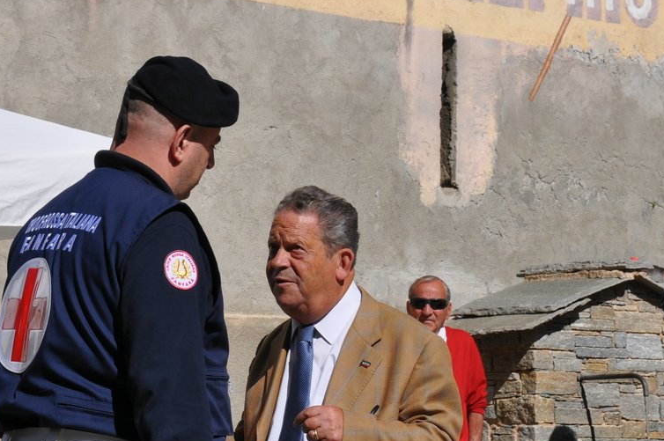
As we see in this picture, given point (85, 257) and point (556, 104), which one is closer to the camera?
point (85, 257)

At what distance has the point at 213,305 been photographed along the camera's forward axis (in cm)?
365

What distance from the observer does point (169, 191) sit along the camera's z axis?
3.71 meters

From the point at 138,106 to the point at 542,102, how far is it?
21.8 feet

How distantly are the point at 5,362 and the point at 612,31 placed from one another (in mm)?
7532

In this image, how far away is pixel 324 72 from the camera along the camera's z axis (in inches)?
359

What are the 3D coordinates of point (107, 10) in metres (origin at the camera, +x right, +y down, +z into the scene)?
(-1.11, -1.05, 8.23)

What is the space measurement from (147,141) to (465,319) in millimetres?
5952

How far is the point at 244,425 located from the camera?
4.61 meters

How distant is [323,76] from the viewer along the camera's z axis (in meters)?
9.11

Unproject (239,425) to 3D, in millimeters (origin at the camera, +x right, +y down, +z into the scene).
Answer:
(-264, 589, 4769)

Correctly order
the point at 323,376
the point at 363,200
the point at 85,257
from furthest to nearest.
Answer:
the point at 363,200
the point at 323,376
the point at 85,257

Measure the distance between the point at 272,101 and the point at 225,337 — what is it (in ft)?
17.2

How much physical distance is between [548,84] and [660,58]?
1.07 metres

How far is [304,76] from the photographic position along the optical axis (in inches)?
355

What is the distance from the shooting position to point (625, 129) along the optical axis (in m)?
10.6

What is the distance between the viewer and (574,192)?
33.9 feet

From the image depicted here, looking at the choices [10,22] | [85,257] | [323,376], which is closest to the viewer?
[85,257]

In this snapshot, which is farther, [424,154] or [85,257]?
[424,154]

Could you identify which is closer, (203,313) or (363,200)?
(203,313)

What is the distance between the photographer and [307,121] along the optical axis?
9046 mm

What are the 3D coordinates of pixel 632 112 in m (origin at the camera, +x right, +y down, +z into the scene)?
(1.92, -0.69, 10.66)

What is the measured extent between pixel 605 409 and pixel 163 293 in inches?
258
